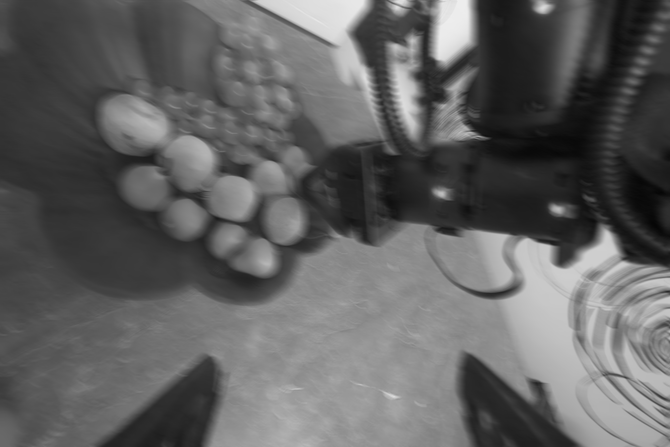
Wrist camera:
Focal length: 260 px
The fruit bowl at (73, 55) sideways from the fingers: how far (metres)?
Left 0.186 m.
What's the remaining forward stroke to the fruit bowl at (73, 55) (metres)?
0.147 m.
